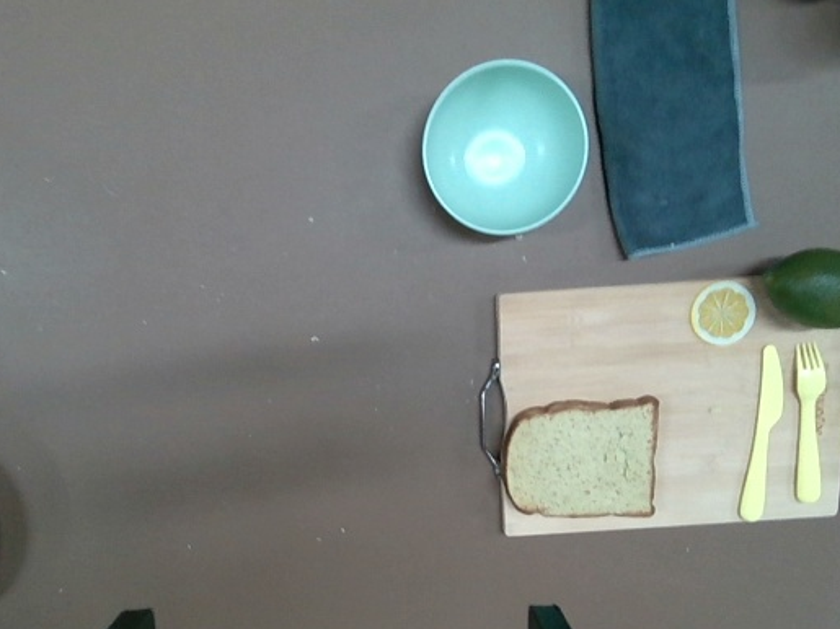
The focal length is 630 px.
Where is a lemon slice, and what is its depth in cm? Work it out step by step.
Position in the image: (725, 307)
Edge pixels: (699, 336), (746, 289)
Span in the image = √((746 - 699)² + (336 - 289)²) = 66 px
Real span ≈ 5.8 cm
Distance from the camera = focal length × real span / span in the image = 630 × 5.8 / 66 = 55.4 cm
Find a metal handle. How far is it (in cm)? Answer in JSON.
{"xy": [496, 367], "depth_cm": 59.1}
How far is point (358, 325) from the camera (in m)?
0.584
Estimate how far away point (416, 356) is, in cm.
59.1
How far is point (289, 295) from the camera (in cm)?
57.7
